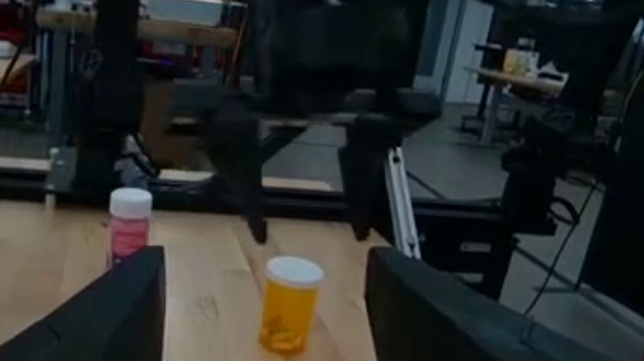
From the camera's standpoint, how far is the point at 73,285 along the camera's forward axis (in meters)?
0.522

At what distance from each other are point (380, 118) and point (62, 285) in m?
0.325

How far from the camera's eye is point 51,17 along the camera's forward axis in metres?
2.277

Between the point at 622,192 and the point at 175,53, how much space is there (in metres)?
1.963

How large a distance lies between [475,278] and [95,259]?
0.549 meters

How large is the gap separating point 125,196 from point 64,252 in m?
0.108

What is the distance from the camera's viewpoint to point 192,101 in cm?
34.5

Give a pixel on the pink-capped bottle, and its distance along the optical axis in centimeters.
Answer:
(127, 222), 53.7 centimeters

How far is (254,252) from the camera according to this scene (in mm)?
671

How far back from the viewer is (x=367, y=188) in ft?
1.330

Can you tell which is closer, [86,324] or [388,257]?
[86,324]

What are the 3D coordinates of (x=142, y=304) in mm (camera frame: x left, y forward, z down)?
(25, 81, 17)

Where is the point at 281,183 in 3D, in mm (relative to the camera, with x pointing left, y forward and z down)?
(62, 903, 4)

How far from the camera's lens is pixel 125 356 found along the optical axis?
7.3 cm

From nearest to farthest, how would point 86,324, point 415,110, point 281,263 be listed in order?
point 86,324 < point 415,110 < point 281,263

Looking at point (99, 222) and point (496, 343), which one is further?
point (99, 222)

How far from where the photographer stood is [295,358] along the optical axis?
0.483 metres

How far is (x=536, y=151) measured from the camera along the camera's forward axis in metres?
0.885
